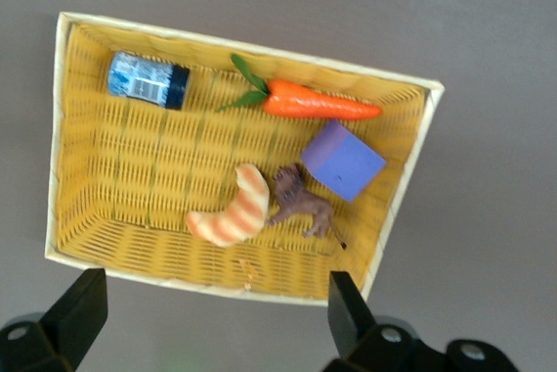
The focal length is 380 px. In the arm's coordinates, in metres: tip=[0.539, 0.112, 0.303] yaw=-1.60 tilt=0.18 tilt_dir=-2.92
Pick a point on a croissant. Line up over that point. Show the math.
Croissant: at (228, 227)
Where the gripper would land: (223, 119)
Error right in the image ≈ 0.003 m
Error up in the image ≈ -0.127 m
Image right, in the arm's axes = (cos(yaw), sin(yaw)) = (cos(-1.60), sin(-1.60)) = (-0.029, -1.000)
Image up, in the arm's axes = (-sin(yaw), cos(yaw)) = (1.000, -0.029)
Move = error right * image right + error up * image up = 0.003 * (-0.029, -1.000) + (-0.127) * (1.000, -0.029) = (-0.127, 0.001) m
Target = tip + move = (0.539, 0.112) + (-0.127, 0.001) = (0.412, 0.113) m
Length of the move = sqrt((-0.127)^2 + 0.001^2) = 0.127 m
Lined up already (within 0.02 m)? 0.127 >= 0.02, so no
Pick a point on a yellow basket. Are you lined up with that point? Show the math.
Yellow basket: at (137, 163)
Where the gripper would land: (223, 119)
Error right in the image ≈ -0.106 m
Error up in the image ≈ -0.054 m
Image right, in the arm's axes = (cos(yaw), sin(yaw)) = (cos(-1.60), sin(-1.60)) = (-0.029, -1.000)
Image up, in the arm's axes = (-sin(yaw), cos(yaw)) = (1.000, -0.029)
Move = error right * image right + error up * image up = -0.106 * (-0.029, -1.000) + (-0.054) * (1.000, -0.029) = (-0.051, 0.108) m
Target = tip + move = (0.539, 0.112) + (-0.051, 0.108) = (0.488, 0.220) m
Length of the move = sqrt((-0.051)^2 + 0.108^2) = 0.119 m
Lined up (within 0.02 m)? 0.119 >= 0.02, so no
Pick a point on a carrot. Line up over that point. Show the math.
Carrot: at (284, 98)
Where the gripper would land: (223, 119)
Error right in the image ≈ 0.067 m
Error up in the image ≈ 0.030 m
Image right, in the arm's axes = (cos(yaw), sin(yaw)) = (cos(-1.60), sin(-1.60)) = (-0.029, -1.000)
Image up, in the arm's axes = (-sin(yaw), cos(yaw)) = (1.000, -0.029)
Move = error right * image right + error up * image up = 0.067 * (-0.029, -1.000) + 0.030 * (1.000, -0.029) = (0.028, -0.068) m
Target = tip + move = (0.539, 0.112) + (0.028, -0.068) = (0.567, 0.044) m
Length of the move = sqrt(0.028^2 + (-0.068)^2) = 0.074 m
Lined up already (within 0.02 m)? 0.074 >= 0.02, so no
